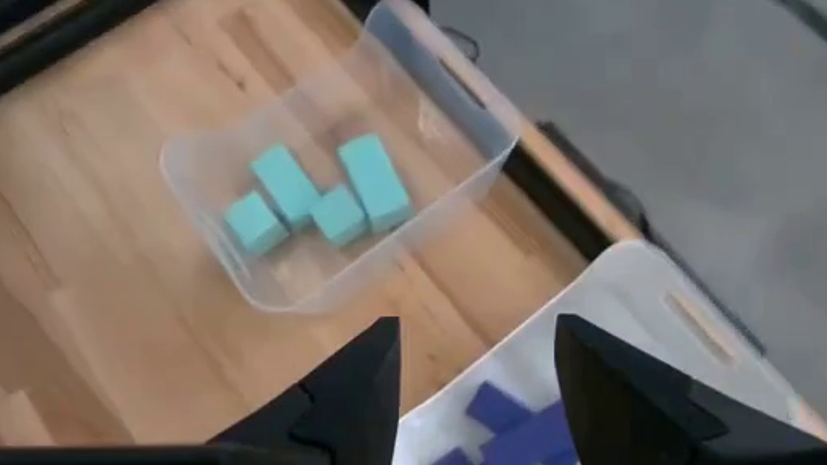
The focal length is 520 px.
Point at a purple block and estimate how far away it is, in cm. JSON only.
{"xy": [524, 446], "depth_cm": 32.5}
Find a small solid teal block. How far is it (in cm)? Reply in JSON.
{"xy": [362, 154], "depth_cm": 36.3}
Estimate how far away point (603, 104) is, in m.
1.354
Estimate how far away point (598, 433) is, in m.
0.084
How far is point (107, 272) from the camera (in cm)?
37.5
